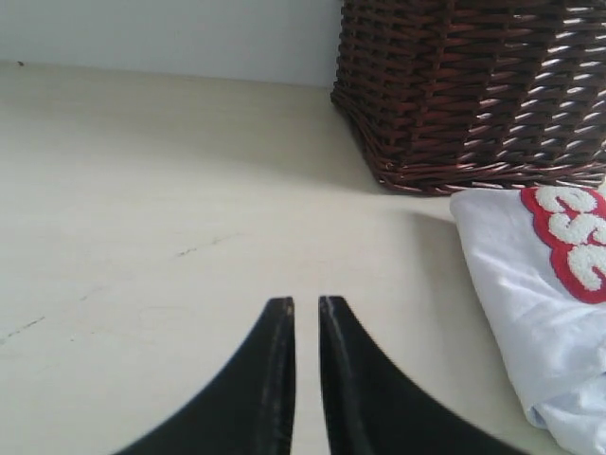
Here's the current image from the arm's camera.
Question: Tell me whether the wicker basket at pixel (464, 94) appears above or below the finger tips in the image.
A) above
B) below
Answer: A

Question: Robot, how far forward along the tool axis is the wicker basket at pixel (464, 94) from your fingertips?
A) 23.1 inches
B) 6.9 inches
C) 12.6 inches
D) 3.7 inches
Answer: C

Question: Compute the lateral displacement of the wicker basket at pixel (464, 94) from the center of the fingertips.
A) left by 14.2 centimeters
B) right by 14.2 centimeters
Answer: B

